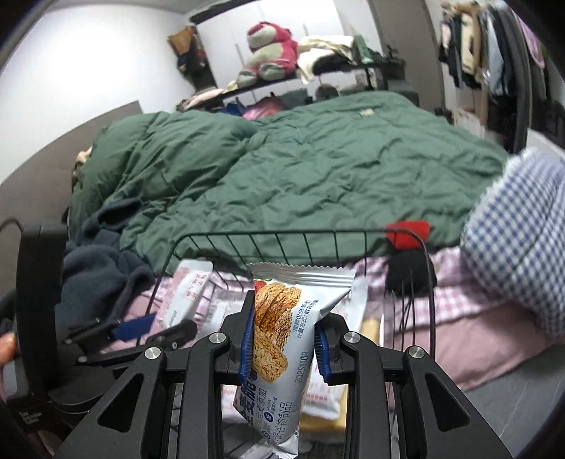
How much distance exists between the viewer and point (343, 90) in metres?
1.418

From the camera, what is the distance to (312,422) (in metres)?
0.148

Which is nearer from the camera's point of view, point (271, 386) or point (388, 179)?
point (271, 386)

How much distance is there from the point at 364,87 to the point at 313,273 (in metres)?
1.929

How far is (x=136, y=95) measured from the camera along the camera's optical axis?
53.45 inches

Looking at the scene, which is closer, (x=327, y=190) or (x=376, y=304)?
(x=376, y=304)

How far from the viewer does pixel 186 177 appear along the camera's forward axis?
635 mm

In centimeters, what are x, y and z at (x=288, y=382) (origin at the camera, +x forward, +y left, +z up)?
(8.1, -0.2, -6.4)

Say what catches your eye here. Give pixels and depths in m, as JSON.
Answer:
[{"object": "red tag", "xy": [406, 233], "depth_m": 0.262}, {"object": "oat biscuit packet", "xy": [283, 346], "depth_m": 0.086}]

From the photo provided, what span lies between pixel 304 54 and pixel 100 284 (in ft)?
5.609

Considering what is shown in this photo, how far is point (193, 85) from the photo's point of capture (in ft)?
6.970

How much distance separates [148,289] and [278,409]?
1.431 feet

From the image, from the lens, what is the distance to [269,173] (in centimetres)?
61.5

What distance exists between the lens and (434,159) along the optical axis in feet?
1.491

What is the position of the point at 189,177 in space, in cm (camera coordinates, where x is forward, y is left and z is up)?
(63.9, 30.4, 19.4)

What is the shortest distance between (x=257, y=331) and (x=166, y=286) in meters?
0.371

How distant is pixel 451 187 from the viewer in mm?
330

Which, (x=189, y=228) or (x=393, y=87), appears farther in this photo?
(x=393, y=87)
